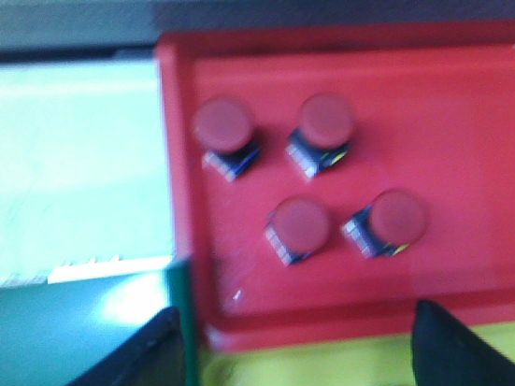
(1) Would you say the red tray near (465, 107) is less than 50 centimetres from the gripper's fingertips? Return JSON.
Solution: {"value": true}
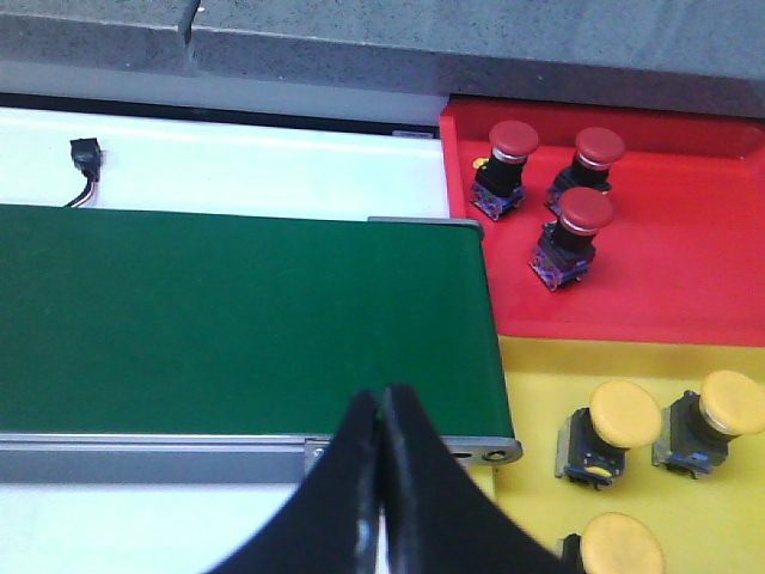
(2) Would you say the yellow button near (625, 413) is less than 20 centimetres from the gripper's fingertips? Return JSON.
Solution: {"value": false}
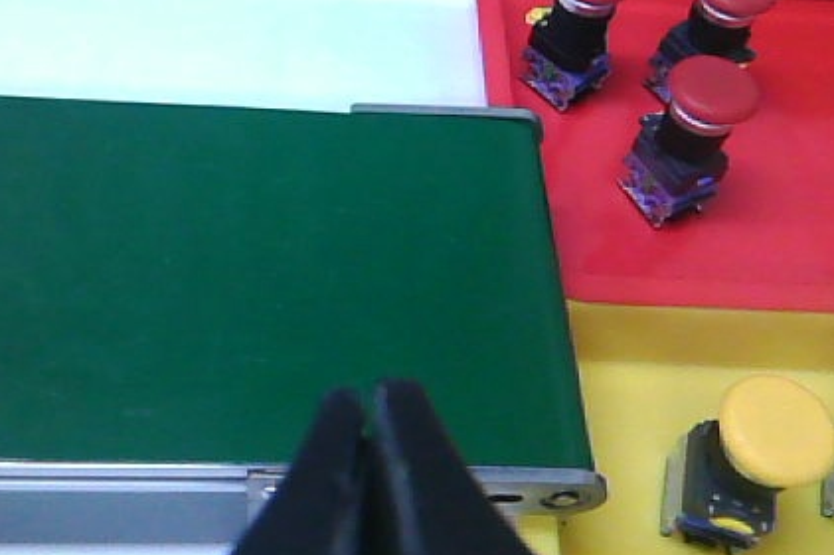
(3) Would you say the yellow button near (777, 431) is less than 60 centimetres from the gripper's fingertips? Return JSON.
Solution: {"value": true}
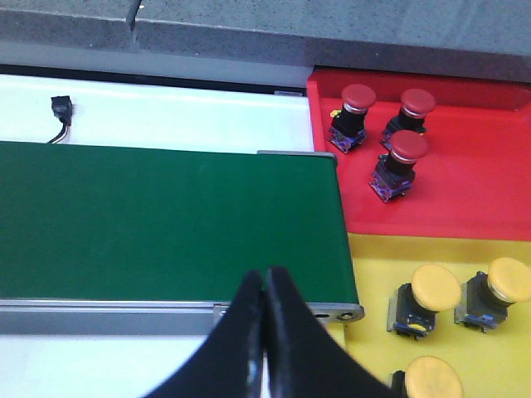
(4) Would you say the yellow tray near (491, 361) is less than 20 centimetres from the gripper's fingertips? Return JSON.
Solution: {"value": false}
